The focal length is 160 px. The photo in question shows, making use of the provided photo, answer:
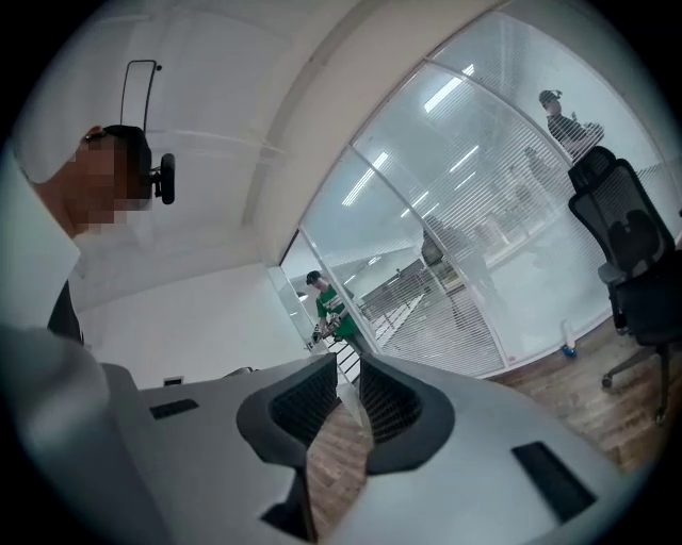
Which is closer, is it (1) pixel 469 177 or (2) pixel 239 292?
(1) pixel 469 177

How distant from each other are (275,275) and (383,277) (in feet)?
5.67

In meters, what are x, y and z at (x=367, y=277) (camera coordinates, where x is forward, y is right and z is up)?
(1.376, 0.198, -0.033)

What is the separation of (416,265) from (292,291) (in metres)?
1.77

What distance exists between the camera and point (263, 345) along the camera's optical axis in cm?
185.0

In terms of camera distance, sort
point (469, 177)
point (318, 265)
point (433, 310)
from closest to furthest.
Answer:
point (469, 177), point (433, 310), point (318, 265)

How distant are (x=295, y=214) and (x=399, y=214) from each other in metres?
1.21

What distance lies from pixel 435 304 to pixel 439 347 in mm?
363

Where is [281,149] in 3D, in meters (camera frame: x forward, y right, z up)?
(1.680, -0.796, 1.586)

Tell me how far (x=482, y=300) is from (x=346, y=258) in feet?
3.63

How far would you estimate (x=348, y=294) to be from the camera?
61.31 inches

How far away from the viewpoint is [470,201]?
747 mm

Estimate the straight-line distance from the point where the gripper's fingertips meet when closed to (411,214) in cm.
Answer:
110.7

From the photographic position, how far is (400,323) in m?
1.26

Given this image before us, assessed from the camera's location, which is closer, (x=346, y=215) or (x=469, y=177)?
(x=469, y=177)

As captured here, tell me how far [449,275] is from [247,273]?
2472mm

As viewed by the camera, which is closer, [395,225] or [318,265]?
[395,225]

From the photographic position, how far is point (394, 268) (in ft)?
3.91

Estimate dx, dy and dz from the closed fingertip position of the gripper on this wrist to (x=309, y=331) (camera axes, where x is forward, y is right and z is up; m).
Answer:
(2.038, -0.476, -0.759)

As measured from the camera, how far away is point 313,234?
65.77 inches

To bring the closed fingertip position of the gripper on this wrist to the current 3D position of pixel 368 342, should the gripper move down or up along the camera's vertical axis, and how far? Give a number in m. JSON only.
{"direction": "down", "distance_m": 0.626}

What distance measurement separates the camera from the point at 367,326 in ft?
4.93

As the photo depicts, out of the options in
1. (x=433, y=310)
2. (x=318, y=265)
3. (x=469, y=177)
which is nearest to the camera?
(x=469, y=177)

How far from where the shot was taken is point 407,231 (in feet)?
3.47

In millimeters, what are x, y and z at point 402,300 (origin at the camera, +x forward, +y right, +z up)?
(1210, 454, -214)

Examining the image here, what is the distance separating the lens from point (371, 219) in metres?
1.21

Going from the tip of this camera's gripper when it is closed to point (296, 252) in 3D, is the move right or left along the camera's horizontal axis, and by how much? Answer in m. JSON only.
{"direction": "left", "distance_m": 0.587}
